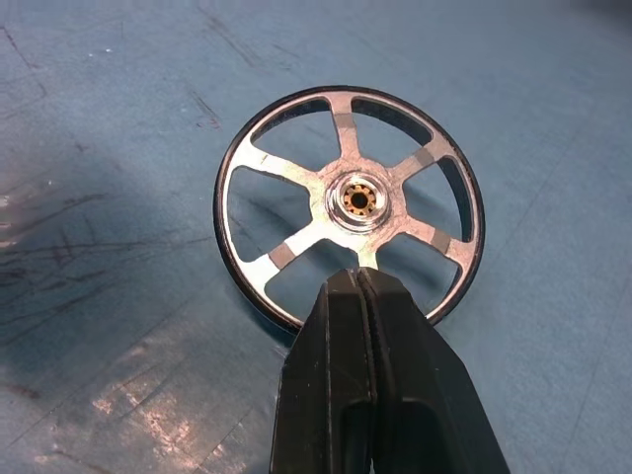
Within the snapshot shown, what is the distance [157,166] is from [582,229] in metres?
0.188

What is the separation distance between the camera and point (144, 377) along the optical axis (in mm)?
110

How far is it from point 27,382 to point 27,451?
1.7cm

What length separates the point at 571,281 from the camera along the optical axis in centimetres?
15.9

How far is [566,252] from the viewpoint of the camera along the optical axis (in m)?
0.168

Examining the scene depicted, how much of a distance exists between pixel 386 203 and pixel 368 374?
59mm

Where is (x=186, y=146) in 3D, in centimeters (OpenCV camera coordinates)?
(-5.2, -3.8, 15.8)

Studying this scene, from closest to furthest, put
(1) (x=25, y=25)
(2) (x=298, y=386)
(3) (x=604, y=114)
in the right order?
(2) (x=298, y=386) < (1) (x=25, y=25) < (3) (x=604, y=114)

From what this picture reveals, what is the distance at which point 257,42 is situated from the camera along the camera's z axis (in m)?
0.206

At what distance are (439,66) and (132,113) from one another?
0.565 feet

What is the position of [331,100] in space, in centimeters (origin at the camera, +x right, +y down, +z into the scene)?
(0.5, -4.2, 11.5)

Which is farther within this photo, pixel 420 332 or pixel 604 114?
pixel 604 114

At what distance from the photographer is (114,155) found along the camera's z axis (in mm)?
150

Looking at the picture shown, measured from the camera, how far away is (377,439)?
0.209 ft

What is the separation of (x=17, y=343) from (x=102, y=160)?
0.071 metres

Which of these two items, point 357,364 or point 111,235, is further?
point 111,235

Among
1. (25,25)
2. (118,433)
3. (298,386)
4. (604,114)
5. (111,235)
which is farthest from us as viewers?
(604,114)

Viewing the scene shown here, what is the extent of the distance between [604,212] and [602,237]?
17 mm

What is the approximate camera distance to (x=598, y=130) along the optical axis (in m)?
0.224

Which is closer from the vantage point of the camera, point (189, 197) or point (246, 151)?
point (246, 151)

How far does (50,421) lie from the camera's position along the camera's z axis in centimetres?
10.0

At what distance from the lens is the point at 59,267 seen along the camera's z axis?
12.2 cm

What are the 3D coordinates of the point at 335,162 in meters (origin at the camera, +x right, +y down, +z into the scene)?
(0.007, -0.023, 0.114)
